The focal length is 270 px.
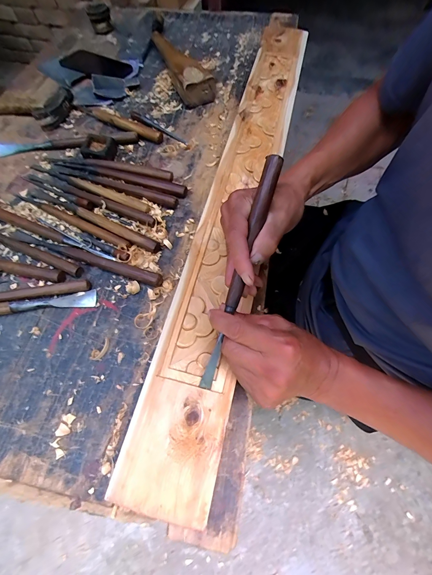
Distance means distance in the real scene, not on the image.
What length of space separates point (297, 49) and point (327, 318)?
616 mm

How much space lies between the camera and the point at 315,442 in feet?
2.240

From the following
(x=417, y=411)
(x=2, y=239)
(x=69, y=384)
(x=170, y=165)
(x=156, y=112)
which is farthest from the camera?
(x=156, y=112)

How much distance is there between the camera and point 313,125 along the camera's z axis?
1.357 m

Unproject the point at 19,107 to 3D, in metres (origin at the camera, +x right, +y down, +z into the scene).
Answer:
(-0.383, -0.351, 0.519)

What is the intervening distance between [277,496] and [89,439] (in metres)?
0.554

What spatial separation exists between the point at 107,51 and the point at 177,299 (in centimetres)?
77.1

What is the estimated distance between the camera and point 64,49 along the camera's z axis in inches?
25.30

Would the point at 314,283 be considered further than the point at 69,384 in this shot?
Yes

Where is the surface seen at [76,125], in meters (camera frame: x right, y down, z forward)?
(-0.280, -0.326, 0.536)

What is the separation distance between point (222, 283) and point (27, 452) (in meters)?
0.290

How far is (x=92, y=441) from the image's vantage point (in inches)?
11.65

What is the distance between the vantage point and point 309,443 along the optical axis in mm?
683

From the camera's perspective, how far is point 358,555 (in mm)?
584

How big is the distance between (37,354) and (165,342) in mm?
173

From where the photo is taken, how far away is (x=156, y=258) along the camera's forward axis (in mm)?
392

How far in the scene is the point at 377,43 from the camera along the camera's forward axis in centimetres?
159.4

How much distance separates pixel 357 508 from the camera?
61.9 centimetres

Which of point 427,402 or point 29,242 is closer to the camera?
point 427,402

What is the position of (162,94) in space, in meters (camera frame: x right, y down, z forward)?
(-0.116, -0.414, 0.573)

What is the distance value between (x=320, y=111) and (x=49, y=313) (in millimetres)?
1567

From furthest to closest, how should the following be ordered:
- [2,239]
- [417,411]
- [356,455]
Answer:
[356,455]
[2,239]
[417,411]

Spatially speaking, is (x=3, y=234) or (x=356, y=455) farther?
(x=356, y=455)
